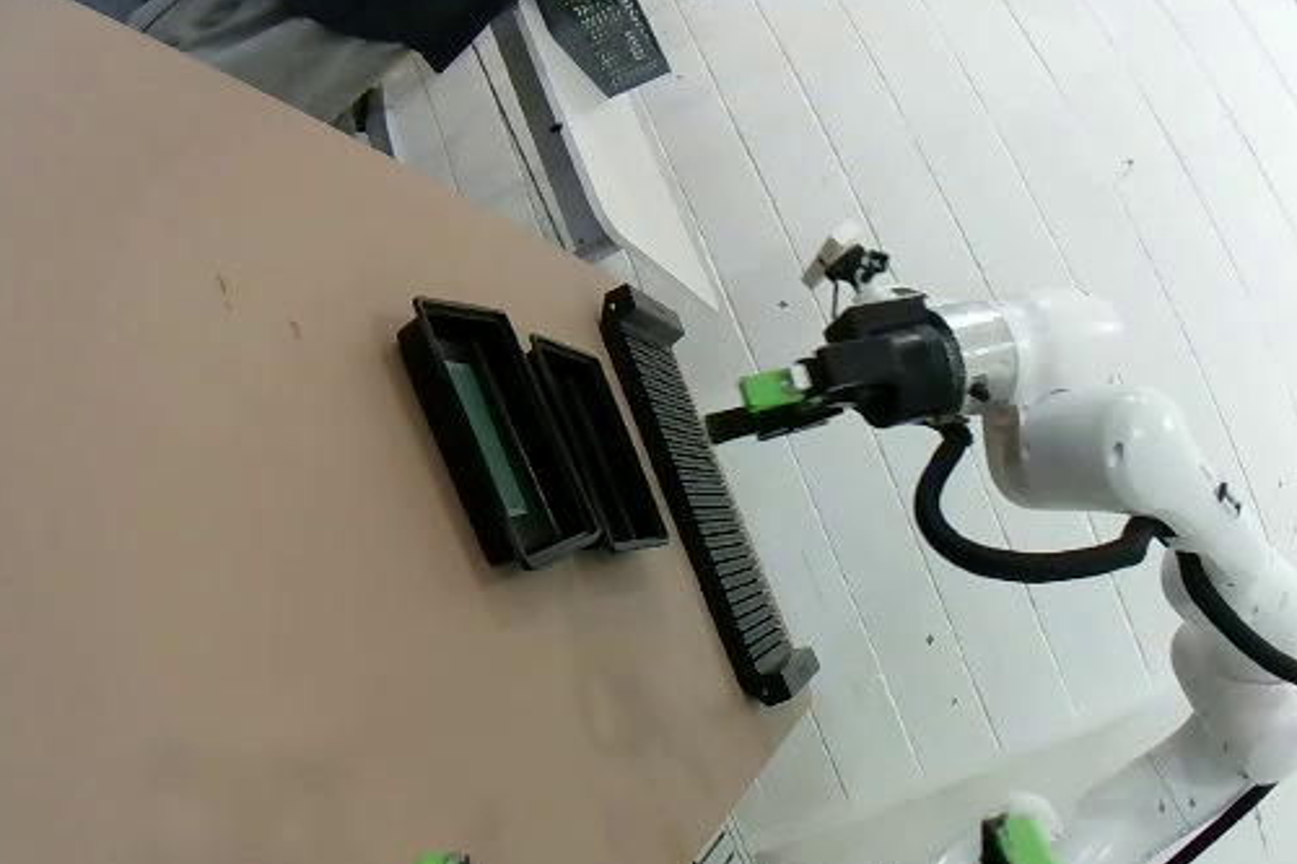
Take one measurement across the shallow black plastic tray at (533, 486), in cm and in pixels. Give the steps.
True size ≈ 19.1 cm
Opposite edges: (438, 302), (551, 561)
Size in the image = √((551 − 438)² + (561 − 302)²) = 283 px
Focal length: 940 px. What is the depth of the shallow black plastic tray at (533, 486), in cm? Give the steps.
Distance from the camera = focal length × true size / size in the image = 940 × 19.1 / 283 = 63.4 cm
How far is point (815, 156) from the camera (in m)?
2.141
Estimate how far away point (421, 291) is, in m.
0.622
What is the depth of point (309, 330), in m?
0.477
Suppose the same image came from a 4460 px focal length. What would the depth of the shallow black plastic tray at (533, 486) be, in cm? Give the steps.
Distance from the camera = focal length × true size / size in the image = 4460 × 19.1 / 283 = 301.0 cm
